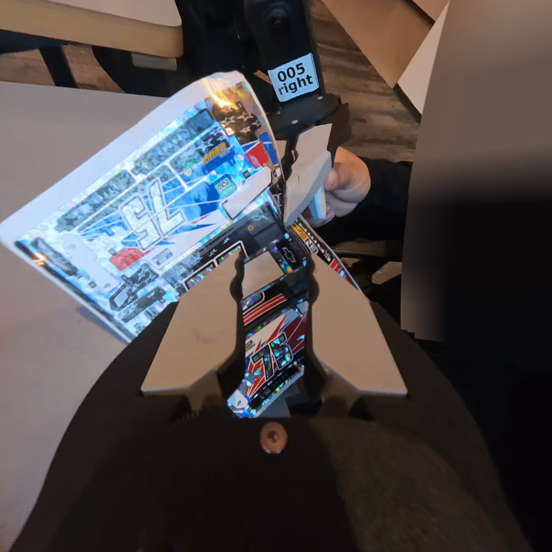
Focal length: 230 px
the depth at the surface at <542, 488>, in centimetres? 13.3 cm
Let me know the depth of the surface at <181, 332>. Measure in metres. 0.079 m
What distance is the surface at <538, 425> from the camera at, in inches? 5.7 in
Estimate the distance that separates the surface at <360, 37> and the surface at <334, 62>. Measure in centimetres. 104.4 cm
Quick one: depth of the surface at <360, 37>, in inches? 111.8 in
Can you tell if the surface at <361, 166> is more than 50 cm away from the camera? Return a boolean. false
